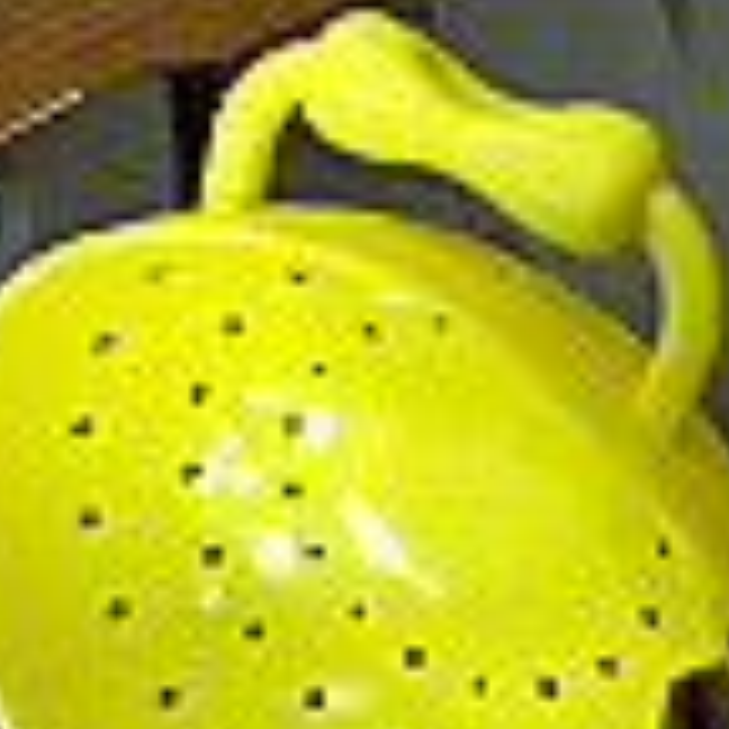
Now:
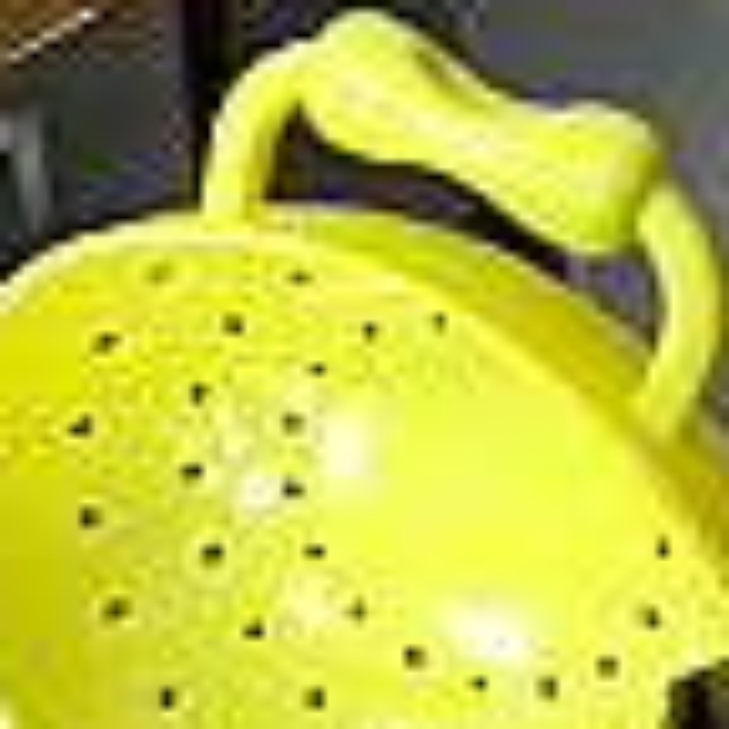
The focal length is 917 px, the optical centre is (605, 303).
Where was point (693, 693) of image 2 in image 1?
on the gripper
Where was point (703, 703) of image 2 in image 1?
on the gripper
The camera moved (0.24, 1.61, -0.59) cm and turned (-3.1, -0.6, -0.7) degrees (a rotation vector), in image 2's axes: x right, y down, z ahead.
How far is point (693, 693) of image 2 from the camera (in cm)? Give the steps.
In image 1: it moves with the camera, so can't triangulate
Depth by eye: about 10.5 cm
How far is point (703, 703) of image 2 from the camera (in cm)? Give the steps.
In image 1: it moves with the camera, so can't triangulate
Depth by eye: about 10.3 cm
